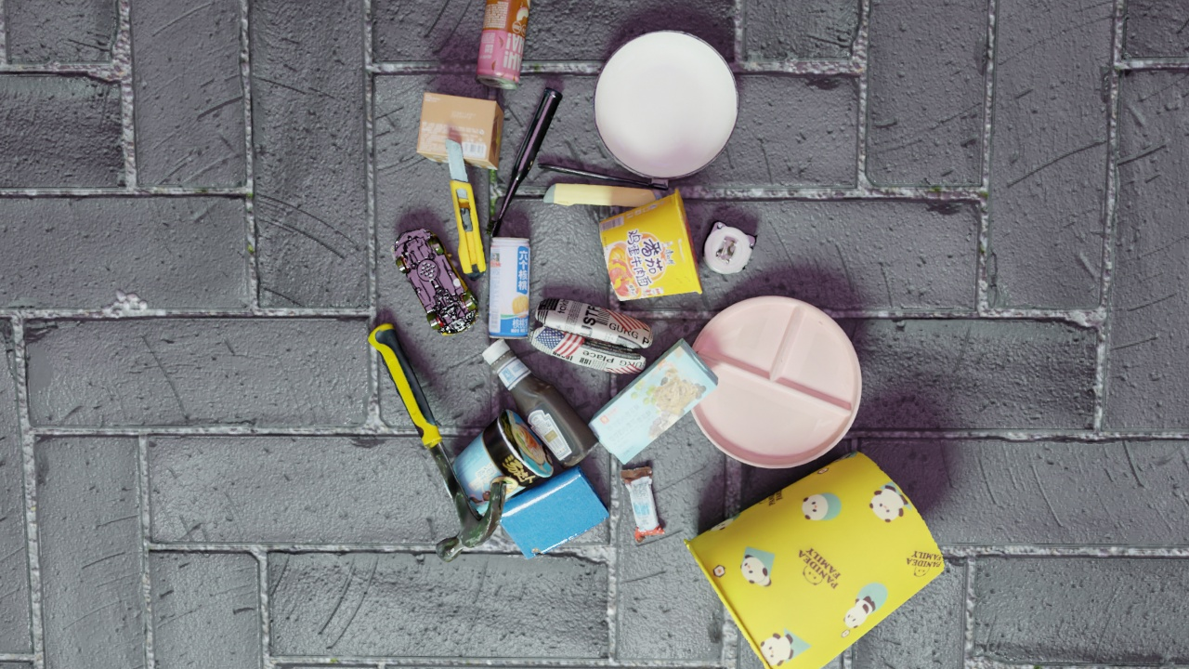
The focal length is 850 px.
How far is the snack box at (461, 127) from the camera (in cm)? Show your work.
Opposite edges: (419, 125), (501, 136)
Real span parallel to the image plane ≈ 10.8 cm
Span in pixels = √((501 - 419)² + (136 - 125)²) = 83 px
Distance from the camera = focal length × real span / span in pixels = 850 × 10.8 / 83 = 110.6 cm
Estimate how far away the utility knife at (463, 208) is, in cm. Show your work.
Opposite edges: (452, 139), (475, 278)
Real span parallel to the image plane ≈ 18.4 cm
Span in pixels = √((475 - 452)² + (278 - 139)²) = 141 px
Distance from the camera = focal length × real span / span in pixels = 850 × 18.4 / 141 = 110.9 cm
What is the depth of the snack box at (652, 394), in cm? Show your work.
Opposite edges: (602, 446), (701, 360)
Real span parallel to the image plane ≈ 17.6 cm
Span in pixels = √((701 - 602)² + (446 - 360)²) = 131 px
Distance from the camera = focal length × real span / span in pixels = 850 × 17.6 / 131 = 114.2 cm
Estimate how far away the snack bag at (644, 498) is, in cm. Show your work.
Opposite edges: (635, 467), (649, 536)
Real span parallel to the image plane ≈ 9.8 cm
Span in pixels = √((649 - 635)² + (536 - 467)²) = 70 px
Distance from the camera = focal length × real span / span in pixels = 850 × 9.8 / 70 = 119.0 cm
